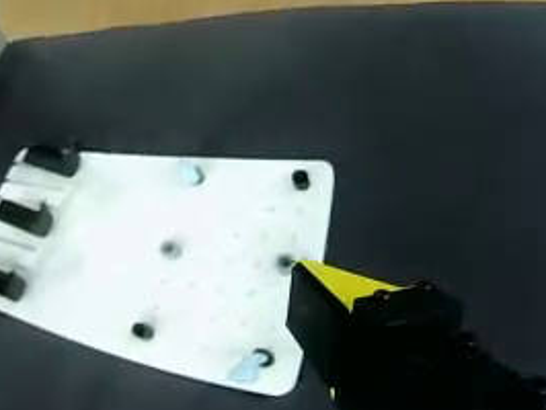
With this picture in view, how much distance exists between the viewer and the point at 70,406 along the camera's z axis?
0.842 feet

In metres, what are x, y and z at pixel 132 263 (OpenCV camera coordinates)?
(-0.098, 0.044, 0.299)

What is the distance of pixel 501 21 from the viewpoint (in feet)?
1.11

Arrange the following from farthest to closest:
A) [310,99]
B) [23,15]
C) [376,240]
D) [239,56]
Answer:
[23,15]
[239,56]
[310,99]
[376,240]

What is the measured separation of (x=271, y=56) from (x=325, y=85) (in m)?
0.06

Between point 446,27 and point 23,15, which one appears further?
point 23,15

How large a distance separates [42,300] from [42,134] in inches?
7.39

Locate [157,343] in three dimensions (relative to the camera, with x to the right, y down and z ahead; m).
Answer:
(-0.070, 0.093, 0.269)

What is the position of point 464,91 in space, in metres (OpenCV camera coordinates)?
(0.157, -0.079, 0.315)

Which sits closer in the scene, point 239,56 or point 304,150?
point 304,150

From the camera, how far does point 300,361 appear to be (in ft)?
0.82

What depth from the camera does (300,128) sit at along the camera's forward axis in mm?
334

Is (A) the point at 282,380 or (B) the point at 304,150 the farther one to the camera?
(B) the point at 304,150

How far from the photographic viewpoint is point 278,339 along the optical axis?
25.8 cm

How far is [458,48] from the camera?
0.34m

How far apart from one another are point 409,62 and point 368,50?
1.55 inches

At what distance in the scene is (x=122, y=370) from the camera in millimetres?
267

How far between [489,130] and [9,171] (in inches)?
17.09

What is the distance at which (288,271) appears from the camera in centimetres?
27.8

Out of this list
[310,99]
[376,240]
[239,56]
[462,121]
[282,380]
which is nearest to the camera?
[282,380]

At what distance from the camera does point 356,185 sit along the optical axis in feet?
0.99

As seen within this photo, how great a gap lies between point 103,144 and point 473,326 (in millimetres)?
333

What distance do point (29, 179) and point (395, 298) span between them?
36.8cm
